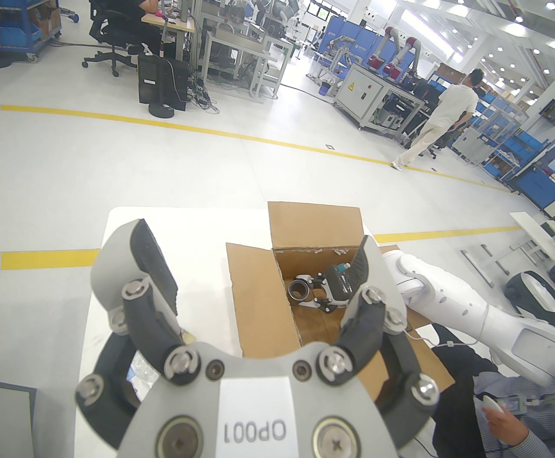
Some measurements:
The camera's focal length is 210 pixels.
Between the box @ (256,294) and the point at (474,63), how much farther out is the latter?
Answer:
Close to 5.35 metres.
Camera-wise, the point at (39,204) or the point at (349,16), which is closer?
Answer:
The closer one is the point at (39,204).
Tell me the distance from the camera to the point at (84,237).
Answer:
Close to 1.10 metres.
The point at (394,10) or the point at (219,168), farther from camera?
Answer:
The point at (394,10), I'd say.
In this photo, does the point at (487,293) lie less than 1.2 metres from the point the shot was taken from?
Answer:
no
Estimate the distance that separates the point at (474,63) and the point at (39,204).
Answer:
Just about 10.45 metres.
